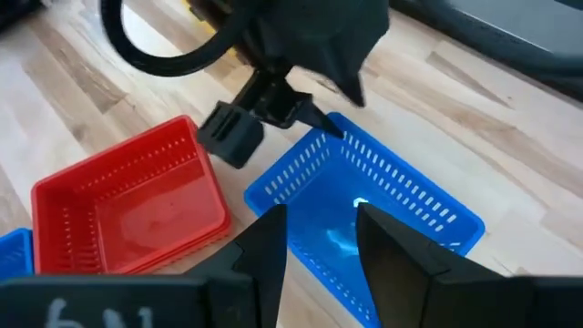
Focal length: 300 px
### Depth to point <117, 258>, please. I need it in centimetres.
28.9

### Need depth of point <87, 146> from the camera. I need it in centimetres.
36.4

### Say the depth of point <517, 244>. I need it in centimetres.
25.7

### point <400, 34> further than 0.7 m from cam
Nope.

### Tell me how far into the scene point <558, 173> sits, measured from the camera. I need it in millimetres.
276

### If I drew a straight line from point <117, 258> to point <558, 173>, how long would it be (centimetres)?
43.1

